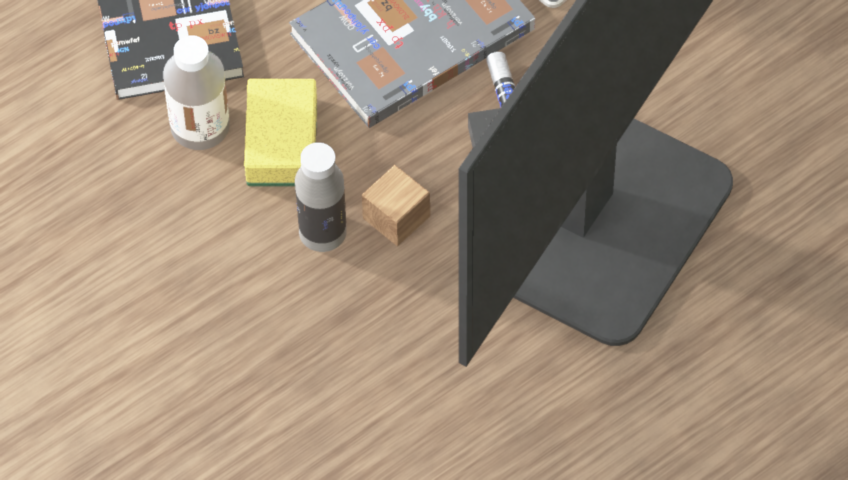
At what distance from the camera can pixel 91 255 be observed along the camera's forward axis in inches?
121.13

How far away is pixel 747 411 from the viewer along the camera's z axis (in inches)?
117.68

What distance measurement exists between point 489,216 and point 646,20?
27.0cm

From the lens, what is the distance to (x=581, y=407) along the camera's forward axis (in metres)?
2.992

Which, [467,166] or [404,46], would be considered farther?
[404,46]

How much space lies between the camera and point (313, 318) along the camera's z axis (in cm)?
304.1

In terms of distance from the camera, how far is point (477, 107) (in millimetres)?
3155

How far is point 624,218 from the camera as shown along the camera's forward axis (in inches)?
121.26

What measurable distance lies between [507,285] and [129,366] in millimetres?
375

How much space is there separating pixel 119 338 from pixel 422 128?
0.350 meters

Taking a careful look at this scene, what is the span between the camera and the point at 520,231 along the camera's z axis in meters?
2.820

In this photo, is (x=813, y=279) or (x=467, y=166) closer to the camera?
(x=467, y=166)

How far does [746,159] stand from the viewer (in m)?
3.123

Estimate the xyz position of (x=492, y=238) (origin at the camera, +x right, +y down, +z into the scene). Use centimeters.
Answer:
(5.6, -0.1, 275.0)

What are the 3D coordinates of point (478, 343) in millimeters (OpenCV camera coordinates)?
(46, 88, 2864)

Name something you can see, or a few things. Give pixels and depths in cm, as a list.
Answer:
- battery (500, 75): 315.1 cm

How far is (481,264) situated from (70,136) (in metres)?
0.550

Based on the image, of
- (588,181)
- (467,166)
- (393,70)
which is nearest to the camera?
(467,166)
